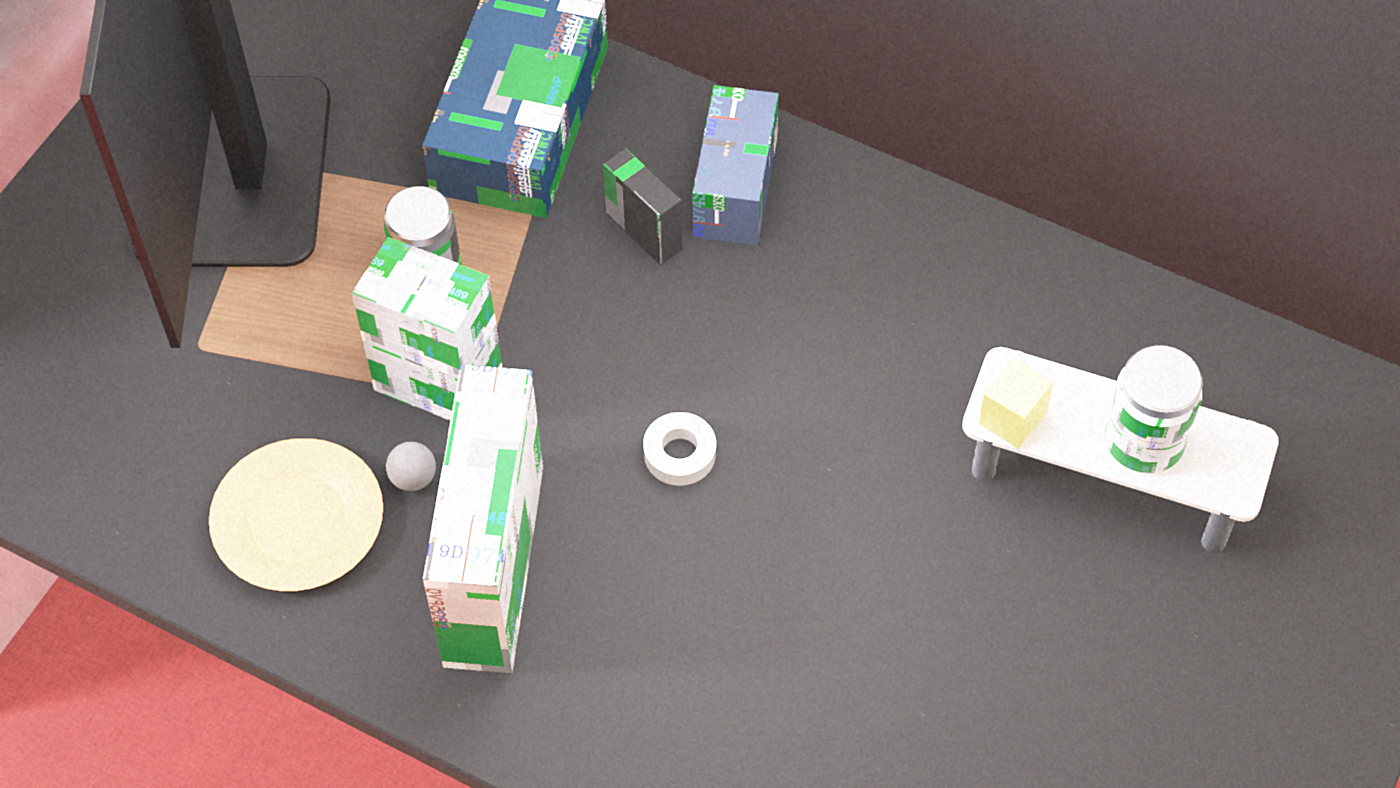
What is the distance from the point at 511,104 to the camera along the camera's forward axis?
2207 mm

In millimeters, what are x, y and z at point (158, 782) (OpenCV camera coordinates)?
(-615, 442, 2708)

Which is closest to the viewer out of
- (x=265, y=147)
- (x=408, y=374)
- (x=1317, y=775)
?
(x=1317, y=775)

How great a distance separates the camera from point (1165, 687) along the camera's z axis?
198.3 cm

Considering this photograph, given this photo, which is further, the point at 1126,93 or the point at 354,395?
the point at 1126,93

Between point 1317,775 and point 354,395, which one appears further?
point 354,395

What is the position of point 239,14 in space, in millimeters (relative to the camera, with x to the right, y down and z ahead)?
(-457, -377, 2364)

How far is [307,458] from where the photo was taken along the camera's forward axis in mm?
2087

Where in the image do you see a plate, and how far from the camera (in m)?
[296,514], 2.067 m

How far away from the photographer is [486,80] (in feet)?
7.288

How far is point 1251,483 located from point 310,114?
0.948m

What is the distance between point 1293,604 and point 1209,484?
0.423 feet

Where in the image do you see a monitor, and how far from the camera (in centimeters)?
(164, 136), 195.5 centimeters

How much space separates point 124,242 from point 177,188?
0.242 meters

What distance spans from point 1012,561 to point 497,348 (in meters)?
0.487

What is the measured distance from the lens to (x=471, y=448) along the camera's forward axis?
191.6 centimetres

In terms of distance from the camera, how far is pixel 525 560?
6.623ft

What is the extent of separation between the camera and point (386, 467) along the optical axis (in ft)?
6.777

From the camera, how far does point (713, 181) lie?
216.6 centimetres
